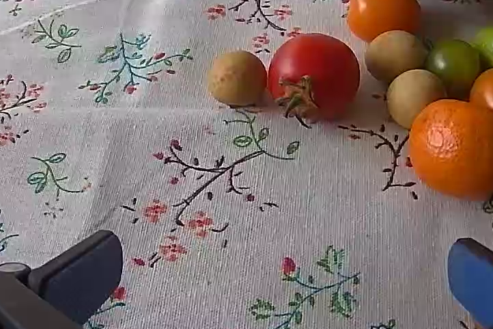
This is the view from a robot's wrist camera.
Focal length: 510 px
Q1. Where should a robot be, left or right of the floral cloth near 33,106, to pull it away from the side edge of the picture it's nearest?
A1. Right.

Q2. Counting pixel columns from the left edge, does the red tomato near 313,78 sit in a lower-numbered column than the green fruit near 454,59?
A2. Yes.

Q3. If someone viewed this photo upside down, would the green fruit near 454,59 look higher than the yellow-orange tomato near 382,7 to them?
A3. Yes.

Q4. Compared with the spot now at the image centre, does the floral cloth near 33,106 slip out of the picture earlier or later when the camera turns left?
A4. Later.

